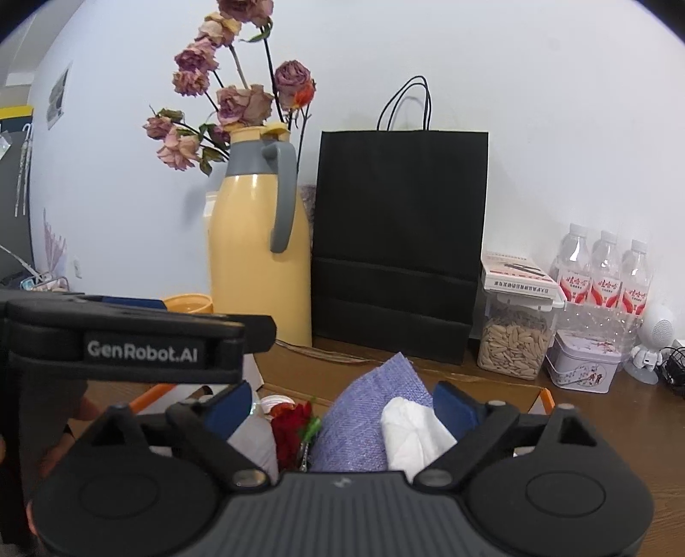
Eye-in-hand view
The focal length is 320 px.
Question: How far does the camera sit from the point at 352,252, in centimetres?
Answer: around 47.2 centimetres

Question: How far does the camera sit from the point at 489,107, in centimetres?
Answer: around 40.7 centimetres

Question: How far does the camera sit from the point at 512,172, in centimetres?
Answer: around 43.2 centimetres

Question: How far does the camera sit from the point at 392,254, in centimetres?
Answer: around 44.6 centimetres

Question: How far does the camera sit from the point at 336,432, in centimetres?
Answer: around 22.1 centimetres

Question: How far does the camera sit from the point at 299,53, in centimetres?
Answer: around 48.7 centimetres

